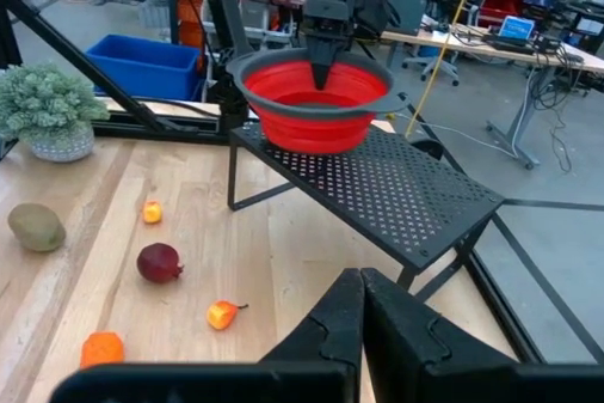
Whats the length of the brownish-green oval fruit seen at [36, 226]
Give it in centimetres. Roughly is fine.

My estimate is 7 cm.

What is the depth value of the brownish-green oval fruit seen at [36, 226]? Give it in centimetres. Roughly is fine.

Roughly 46 cm.

